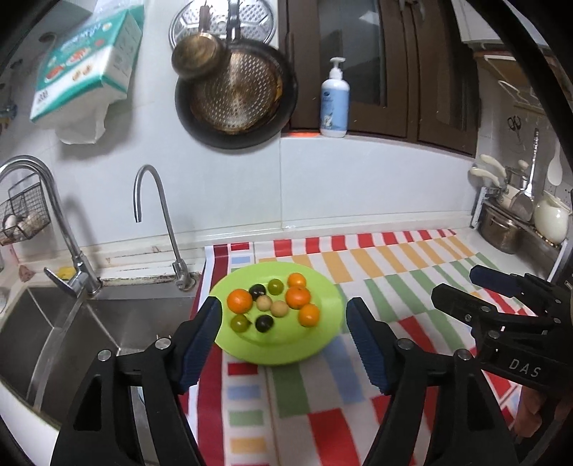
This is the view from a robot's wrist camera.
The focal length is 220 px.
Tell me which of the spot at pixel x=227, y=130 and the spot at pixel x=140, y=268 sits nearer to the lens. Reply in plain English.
It's the spot at pixel x=227, y=130.
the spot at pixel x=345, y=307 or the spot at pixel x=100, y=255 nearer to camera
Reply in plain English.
The spot at pixel x=345, y=307 sits closer.
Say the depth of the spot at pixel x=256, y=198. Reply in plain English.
46.0cm from the camera.
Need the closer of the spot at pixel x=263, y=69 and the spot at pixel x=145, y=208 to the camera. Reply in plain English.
The spot at pixel x=263, y=69 is nearer the lens.
